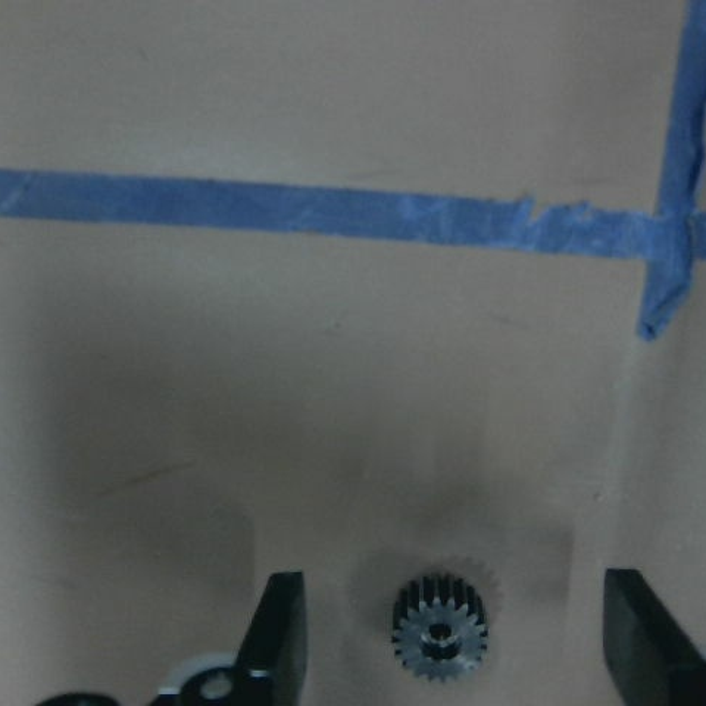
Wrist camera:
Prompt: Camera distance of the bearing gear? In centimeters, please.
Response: About 16 cm.

